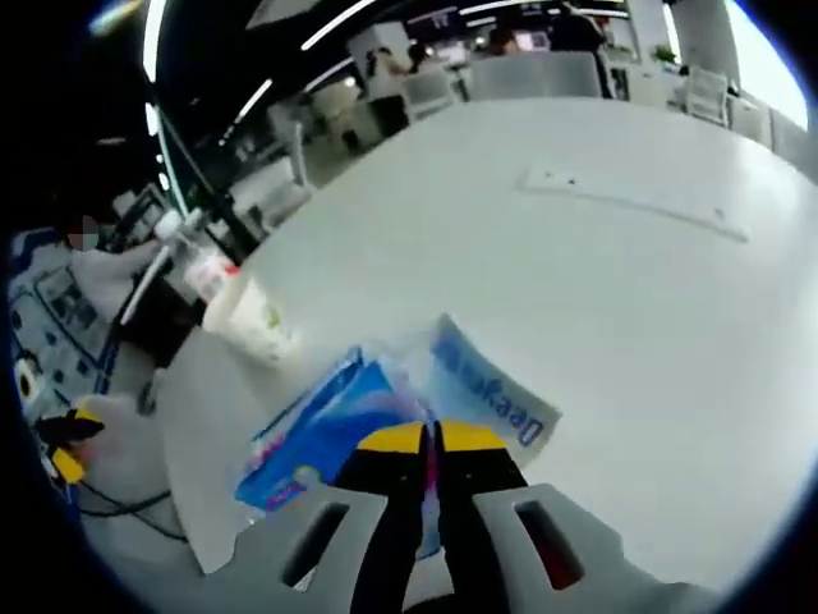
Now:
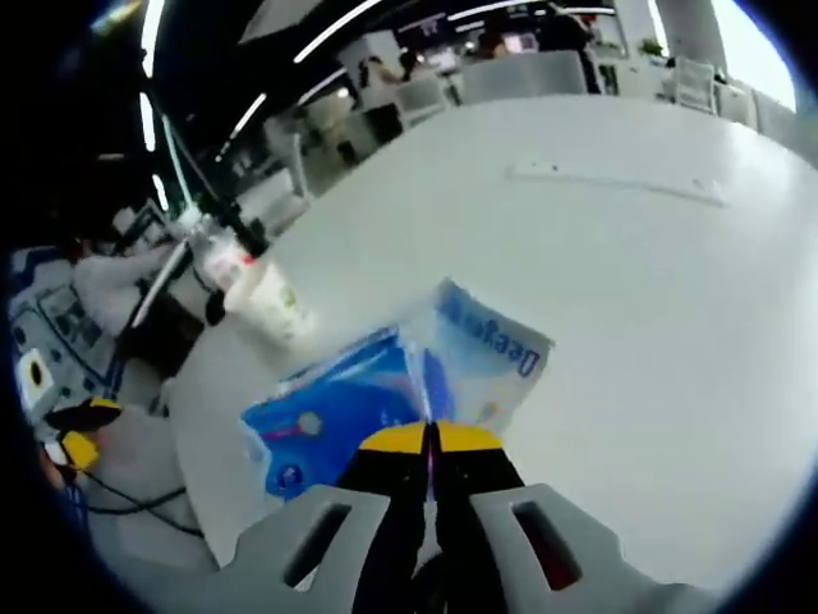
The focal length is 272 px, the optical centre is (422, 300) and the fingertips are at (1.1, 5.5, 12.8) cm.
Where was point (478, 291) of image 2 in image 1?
[479, 335]
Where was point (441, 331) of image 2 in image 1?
[436, 378]
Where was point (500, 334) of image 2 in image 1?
[503, 396]
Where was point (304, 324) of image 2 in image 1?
[290, 342]
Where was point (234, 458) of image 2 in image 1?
[220, 474]
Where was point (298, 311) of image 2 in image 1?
[282, 332]
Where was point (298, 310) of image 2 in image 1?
[282, 331]
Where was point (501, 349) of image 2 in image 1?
[503, 413]
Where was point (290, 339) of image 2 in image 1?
[276, 360]
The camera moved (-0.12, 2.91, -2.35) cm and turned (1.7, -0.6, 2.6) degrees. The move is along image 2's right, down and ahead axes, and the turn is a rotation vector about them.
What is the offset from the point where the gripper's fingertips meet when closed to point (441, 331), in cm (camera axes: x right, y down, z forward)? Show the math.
Match in image 1: (436, 378)
Lens distortion: small
Corrected for the turn = (436, 378) rotated by (-1.7, 0.6, -2.6) degrees = (443, 386)
Disparity in y = 386 - 331 = 55 px
Pixels from centre = 386 - 300 = 86 px
Depth = (focal length * move down - pixels from centre * move ahead) / disparity = (272 * 2.91 - 86 * (-2.35)) / 55 = (791.52 - (-202.1)) / 55 = 993.62 / 55 = 18.1 cm
Right of the camera = (x - centre x) * depth / focal length = (441 - 422) * 18.1 / 272 = 1.3 cm
Down from the camera = (y - centre y) * depth / focal length = (331 - 300) * 18.1 / 272 = 2.1 cm
Offset = (right, down, depth) - fingertips = (1.3, 2.1, 18.1) - (1.1, 5.5, 12.8) = (0.2, -3.4, 5.3) cm
Would closing now pinch that exact spot? no
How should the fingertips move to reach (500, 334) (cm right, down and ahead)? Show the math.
Match in image 1: (503, 396)
Lens distortion: small
Corrected for the turn = (503, 396) rotated by (-1.7, 0.6, -2.6) degrees = (512, 402)
Disparity in y = 402 - 334 = 68 px
Pixels from centre = 402 - 300 = 102 px
Depth = (focal length * move down - pixels from centre * move ahead) / disparity = (272 * 2.91 - 102 * (-2.35)) / 68 = (791.52 - (-239.7)) / 68 = 1031.22 / 68 = 15.2 cm
Right of the camera: about 4.5 cm
Down from the camera: about 2.0 cm
Offset = (right, down, depth) - fingertips = (4.5, 2.0, 15.2) - (1.1, 5.5, 12.8) = (3.4, -3.5, 2.4) cm
Would closing now pinch that exact spot? no
